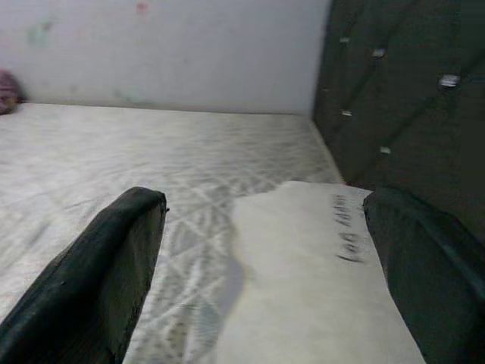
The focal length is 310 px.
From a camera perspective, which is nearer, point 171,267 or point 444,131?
point 444,131

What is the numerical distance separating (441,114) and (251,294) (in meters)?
0.383

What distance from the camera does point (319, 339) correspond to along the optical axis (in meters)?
0.305

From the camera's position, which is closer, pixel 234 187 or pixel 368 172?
pixel 368 172

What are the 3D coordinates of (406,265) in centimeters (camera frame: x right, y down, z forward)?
(4.3, 2.3, 8.1)

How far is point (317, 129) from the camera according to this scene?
3.708 feet

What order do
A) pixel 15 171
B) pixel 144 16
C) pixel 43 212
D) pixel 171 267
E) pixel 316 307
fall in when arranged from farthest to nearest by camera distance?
pixel 144 16 > pixel 15 171 > pixel 43 212 > pixel 171 267 > pixel 316 307

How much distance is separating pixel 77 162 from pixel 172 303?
57.9 cm

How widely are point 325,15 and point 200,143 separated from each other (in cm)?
63.5

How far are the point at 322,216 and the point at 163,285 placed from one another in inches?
11.76

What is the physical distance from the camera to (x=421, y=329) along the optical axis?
0.075 metres

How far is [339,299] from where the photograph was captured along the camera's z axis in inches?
13.17

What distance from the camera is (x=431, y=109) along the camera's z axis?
1.583 feet

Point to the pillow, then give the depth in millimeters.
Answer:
(318, 266), 376 millimeters

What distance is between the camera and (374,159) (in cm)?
66.9

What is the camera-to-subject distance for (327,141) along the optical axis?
1001mm

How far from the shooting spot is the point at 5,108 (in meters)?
1.158

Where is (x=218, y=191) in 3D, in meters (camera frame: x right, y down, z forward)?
(-0.063, 0.031, 0.785)
